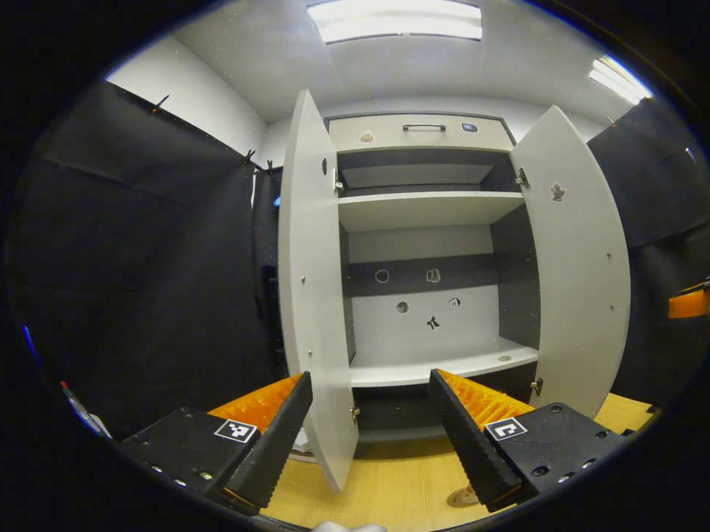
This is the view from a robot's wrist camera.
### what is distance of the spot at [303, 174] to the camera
Roughly 10.8 inches.

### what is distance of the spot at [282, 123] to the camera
Roughly 70.4 inches.

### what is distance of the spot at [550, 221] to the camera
Roughly 14.2 inches.

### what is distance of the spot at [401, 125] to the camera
Roughly 19.2 inches.

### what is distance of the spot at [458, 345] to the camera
Roughly 25.4 inches.

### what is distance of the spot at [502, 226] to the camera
Roughly 23.6 inches.

